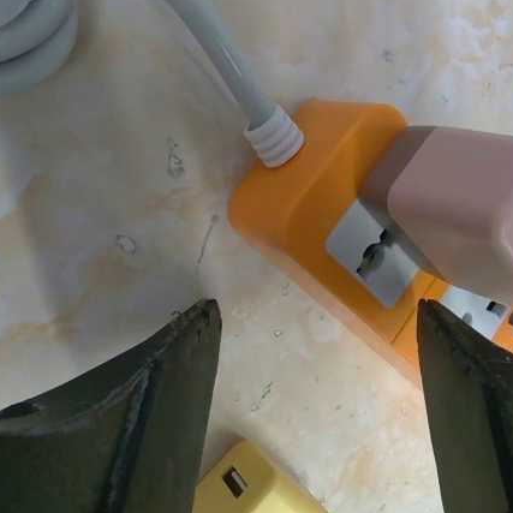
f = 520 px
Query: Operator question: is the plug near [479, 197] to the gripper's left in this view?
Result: No
